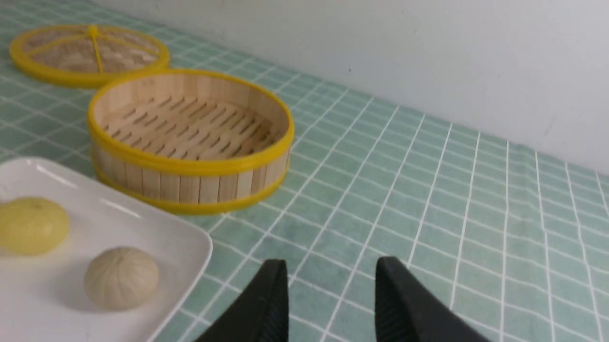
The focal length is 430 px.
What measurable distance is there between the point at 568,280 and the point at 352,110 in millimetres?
396

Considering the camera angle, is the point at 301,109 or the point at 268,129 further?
the point at 301,109

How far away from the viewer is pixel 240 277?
390 millimetres

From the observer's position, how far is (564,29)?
62.1cm

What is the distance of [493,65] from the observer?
2.240ft

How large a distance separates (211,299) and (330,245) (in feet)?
0.443

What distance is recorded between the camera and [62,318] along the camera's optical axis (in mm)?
321

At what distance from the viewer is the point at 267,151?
0.448 meters

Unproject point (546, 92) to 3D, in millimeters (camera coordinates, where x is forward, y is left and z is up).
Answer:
(674, -362, 134)

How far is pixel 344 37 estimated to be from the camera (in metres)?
0.755

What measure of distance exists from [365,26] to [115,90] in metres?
0.417

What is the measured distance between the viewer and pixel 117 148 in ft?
1.349

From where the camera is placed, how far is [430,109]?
75.9 cm

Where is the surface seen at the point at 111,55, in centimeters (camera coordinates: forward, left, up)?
(65.5, 30.5, 18.7)

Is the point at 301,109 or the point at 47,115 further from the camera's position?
the point at 301,109

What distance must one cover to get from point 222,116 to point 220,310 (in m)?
0.287

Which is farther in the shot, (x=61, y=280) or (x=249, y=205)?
(x=249, y=205)

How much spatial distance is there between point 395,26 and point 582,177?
15.01 inches

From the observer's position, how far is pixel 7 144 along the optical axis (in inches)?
18.95

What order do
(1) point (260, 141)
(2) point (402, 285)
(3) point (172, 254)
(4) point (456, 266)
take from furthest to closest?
(1) point (260, 141) → (4) point (456, 266) → (3) point (172, 254) → (2) point (402, 285)

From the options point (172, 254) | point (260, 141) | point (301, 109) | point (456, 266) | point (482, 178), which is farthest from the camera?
point (301, 109)

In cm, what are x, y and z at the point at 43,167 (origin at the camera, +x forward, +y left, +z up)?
(42.6, 26.5, 1.1)

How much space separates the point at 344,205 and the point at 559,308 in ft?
0.799
